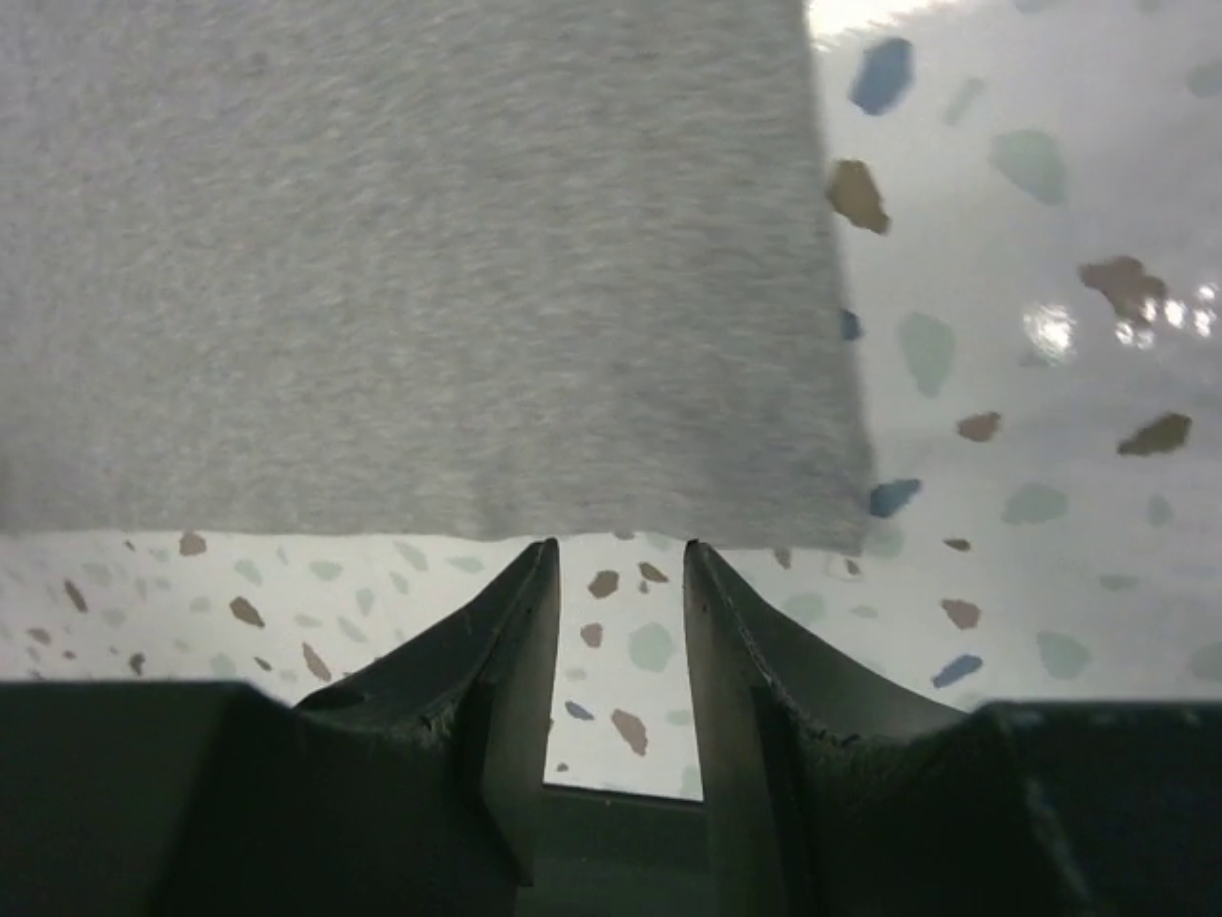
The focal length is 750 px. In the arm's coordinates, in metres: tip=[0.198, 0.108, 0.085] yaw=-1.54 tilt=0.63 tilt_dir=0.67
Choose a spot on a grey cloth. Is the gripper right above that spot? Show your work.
Grey cloth: pixel (468, 268)
Going straight down, the gripper lands at: (729, 439)
Gap right in the image ≈ -0.082 m
Gap up in the image ≈ 0.045 m
Image right, in the arm's axes = (cos(yaw), sin(yaw)) = (cos(-1.54), sin(-1.54)) = (0.031, -1.000)
Image up, in the arm's axes = (-sin(yaw), cos(yaw)) = (1.000, 0.031)
Move = gap right · image right + gap up · image up = -0.082 · (0.031, -1.000) + 0.045 · (1.000, 0.031) = (0.042, 0.083) m
Goal = tip + move = (0.198, 0.108) + (0.042, 0.083) = (0.240, 0.191) m
Distance to move = √(0.042² + 0.083²) = 0.093 m
Lined up (within 0.02 m)? 0.093 ≥ 0.02, so no
